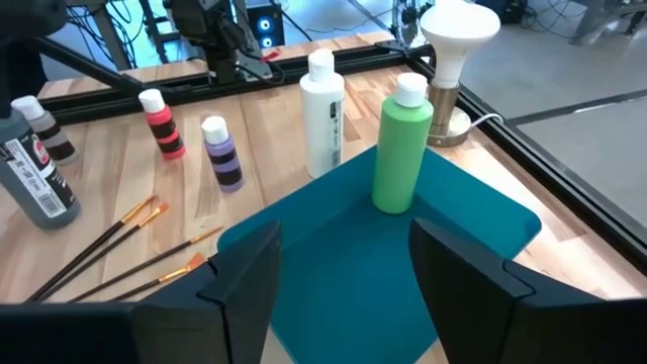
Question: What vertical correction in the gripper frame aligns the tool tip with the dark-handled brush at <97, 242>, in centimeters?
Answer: 14.4 centimeters down.

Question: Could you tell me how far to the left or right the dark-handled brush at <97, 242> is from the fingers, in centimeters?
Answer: 26.9 centimeters to the left.

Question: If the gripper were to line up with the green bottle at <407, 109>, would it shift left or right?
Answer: Right.

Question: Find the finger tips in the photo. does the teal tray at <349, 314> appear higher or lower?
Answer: Lower.

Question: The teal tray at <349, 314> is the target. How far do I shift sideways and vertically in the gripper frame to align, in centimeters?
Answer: 1.5 centimeters to the right / 17.7 centimeters down.

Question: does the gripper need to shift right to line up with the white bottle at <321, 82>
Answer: No.

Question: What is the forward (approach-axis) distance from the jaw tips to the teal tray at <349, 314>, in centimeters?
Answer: 15.2 centimeters.

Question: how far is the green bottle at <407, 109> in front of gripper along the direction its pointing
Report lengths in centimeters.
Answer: 21.6 centimeters.

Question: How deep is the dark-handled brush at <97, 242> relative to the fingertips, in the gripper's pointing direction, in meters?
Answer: 0.229 meters.

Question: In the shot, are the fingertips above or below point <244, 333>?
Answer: Above.

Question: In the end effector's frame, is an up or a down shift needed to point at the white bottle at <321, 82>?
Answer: Up.

